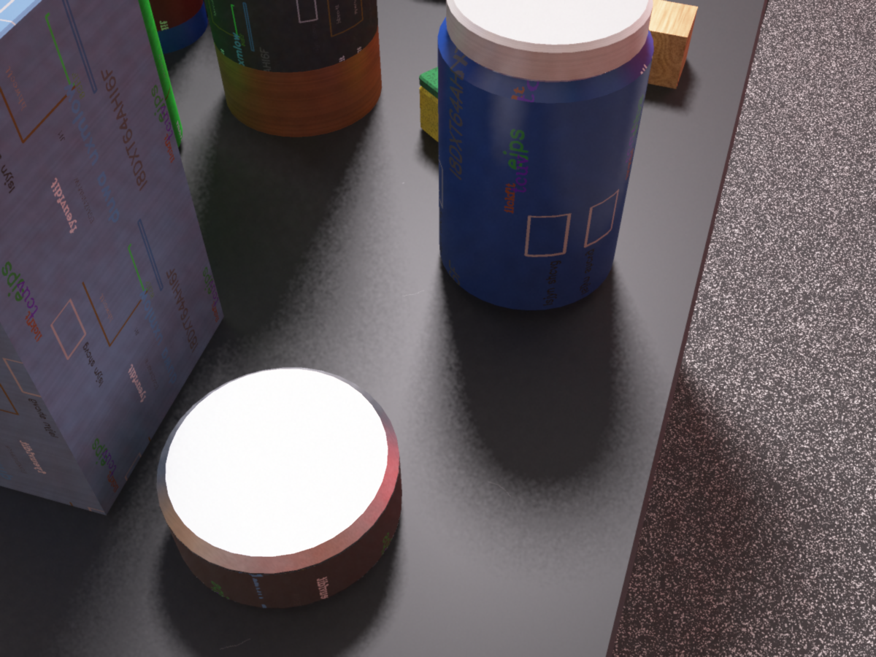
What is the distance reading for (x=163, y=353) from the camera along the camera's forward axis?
36.7 cm

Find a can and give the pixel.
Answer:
(282, 487)

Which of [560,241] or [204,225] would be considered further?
[204,225]

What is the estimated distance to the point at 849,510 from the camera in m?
1.29

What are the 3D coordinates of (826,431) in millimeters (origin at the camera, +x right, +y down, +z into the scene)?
(573, 152, 1378)

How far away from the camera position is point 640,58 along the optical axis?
1.115 ft

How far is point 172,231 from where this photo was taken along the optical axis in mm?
354

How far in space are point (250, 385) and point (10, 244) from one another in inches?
4.22

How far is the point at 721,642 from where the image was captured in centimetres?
117.2

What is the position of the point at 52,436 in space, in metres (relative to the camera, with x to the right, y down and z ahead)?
(-0.129, 0.036, 0.314)

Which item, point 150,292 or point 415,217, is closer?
point 150,292

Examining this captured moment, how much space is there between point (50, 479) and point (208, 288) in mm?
100

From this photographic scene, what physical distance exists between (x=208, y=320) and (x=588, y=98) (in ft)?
0.60

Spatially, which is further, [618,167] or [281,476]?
[618,167]

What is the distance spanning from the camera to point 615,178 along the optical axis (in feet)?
1.21

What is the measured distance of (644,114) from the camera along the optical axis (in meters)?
0.51

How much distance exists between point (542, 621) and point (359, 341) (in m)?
0.14

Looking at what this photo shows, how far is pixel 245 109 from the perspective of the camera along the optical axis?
1.632ft
